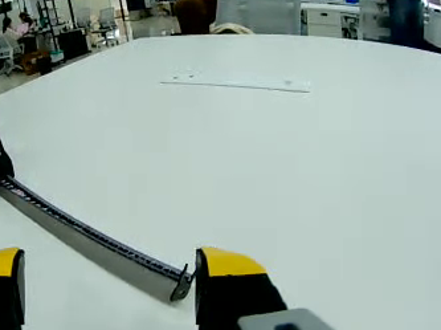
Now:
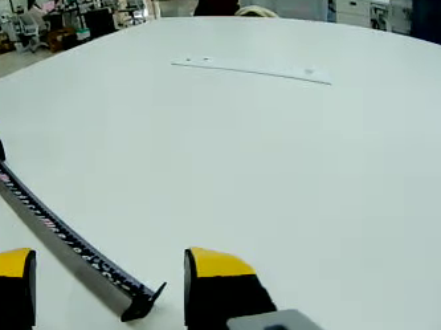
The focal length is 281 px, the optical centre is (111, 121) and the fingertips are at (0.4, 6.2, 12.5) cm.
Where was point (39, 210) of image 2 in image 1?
[64, 219]
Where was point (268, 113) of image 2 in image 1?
[257, 121]
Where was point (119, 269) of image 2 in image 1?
[155, 262]
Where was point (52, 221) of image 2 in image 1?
[81, 229]
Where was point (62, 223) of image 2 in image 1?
[90, 228]
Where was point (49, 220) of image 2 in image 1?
[78, 228]
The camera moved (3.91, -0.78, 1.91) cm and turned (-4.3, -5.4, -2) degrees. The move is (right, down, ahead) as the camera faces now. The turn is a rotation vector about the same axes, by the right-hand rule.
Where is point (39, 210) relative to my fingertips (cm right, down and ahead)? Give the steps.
In image 1: (64, 219)
Lens distortion: small
Without the rotation = (64, 219) rotated by (4.3, 5.4, 2) degrees = (89, 194)
Shift in x = 89 − 39 = 50 px
Pixels from centre = 89 − 111 = -22 px
Depth = (focal length × move right − pixels from centre × move ahead) ÷ shift = (281 × 3.91 − (-22) × 1.91) ÷ 50 = (1098.71 − (-42.02)) ÷ 50 = 1140.73 ÷ 50 = 22.8 cm
Right of the camera ≈ -6.2 cm
Down from the camera ≈ 7.7 cm
Offset = (right, down, depth) − fingertips = (-6.2, 7.7, 22.8) − (0.4, 6.2, 12.5) = (-6.6, 1.5, 10.3) cm
Between the fingers? no
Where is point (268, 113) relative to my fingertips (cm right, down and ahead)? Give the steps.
In image 1: (257, 121)
Lens distortion: large, but it has little effect on this depth
Without the rotation = (257, 121) rotated by (4.3, 5.4, 2) degrees = (293, 105)
Shift in x = 293 − 268 = 25 px
Pixels from centre = 293 − 111 = 182 px
Depth = (focal length × move right − pixels from centre × move ahead) ÷ shift = (281 × 3.91 − 182 × 1.91) ÷ 25 = (1098.71 − 347.62) ÷ 25 = 751.09 ÷ 25 = 30.0 cm
Right of the camera ≈ 18.8 cm
Down from the camera ≈ -0.9 cm
Offset = (right, down, depth) − fingertips = (18.8, -0.9, 30.0) − (0.4, 6.2, 12.5) = (18.4, -7.1, 17.5) cm
Between the fingers? no
